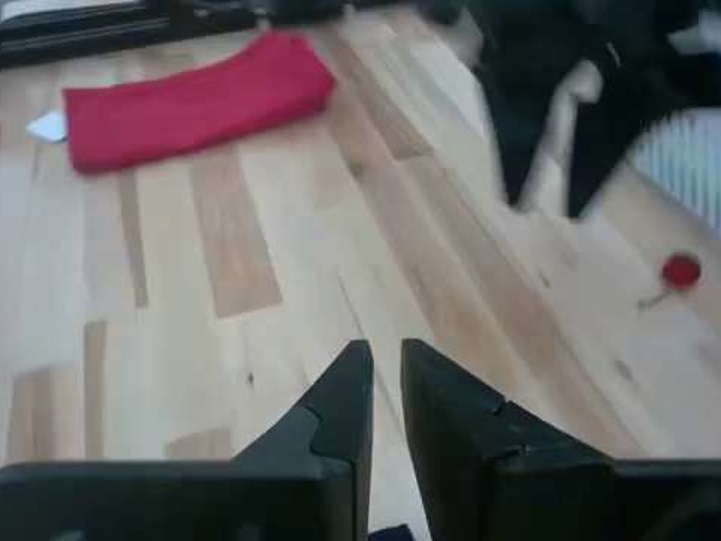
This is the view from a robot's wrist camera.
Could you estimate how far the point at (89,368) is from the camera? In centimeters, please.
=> about 29.8 centimeters
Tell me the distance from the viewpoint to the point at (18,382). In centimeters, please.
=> about 29.1 centimeters
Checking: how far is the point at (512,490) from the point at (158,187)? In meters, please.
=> about 0.407 meters
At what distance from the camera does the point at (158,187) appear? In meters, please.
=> about 0.403 meters
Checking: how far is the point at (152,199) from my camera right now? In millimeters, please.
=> about 394 millimeters
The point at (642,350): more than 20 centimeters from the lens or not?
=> yes
